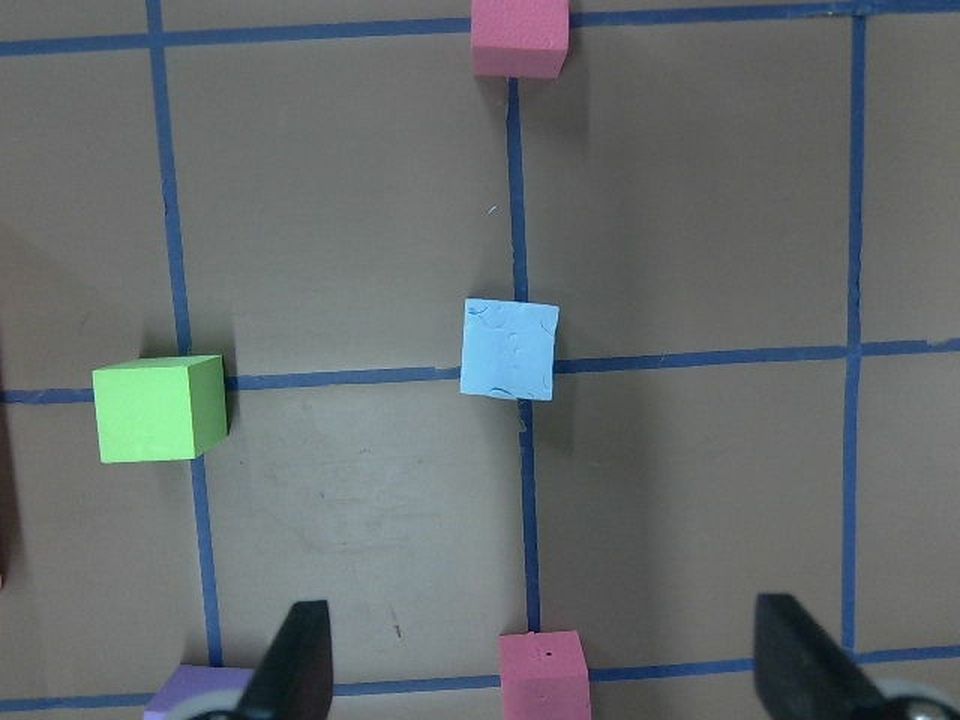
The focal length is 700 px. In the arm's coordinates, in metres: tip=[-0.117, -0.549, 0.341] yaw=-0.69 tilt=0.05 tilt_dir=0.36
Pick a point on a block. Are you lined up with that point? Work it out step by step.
Block: pixel (161, 405)
Where the gripper would land: (493, 409)
Gap right in the image ~ -0.210 m
Gap up in the image ~ 0.016 m
Image right, in the arm's axes = (cos(yaw), sin(yaw)) = (cos(-0.69), sin(-0.69)) = (0.771, -0.637)
Image up, in the arm's axes = (-sin(yaw), cos(yaw)) = (0.637, 0.771)
Move = gap right * image right + gap up * image up = -0.210 * (0.771, -0.637) + 0.016 * (0.637, 0.771) = (-0.152, 0.146) m
Goal = tip + move = (-0.117, -0.549) + (-0.152, 0.146) = (-0.269, -0.403) m
Length of the move = sqrt((-0.152)**2 + 0.146**2) = 0.211 m
Lined up (within 0.02 m)? 0.211 >= 0.02, so no
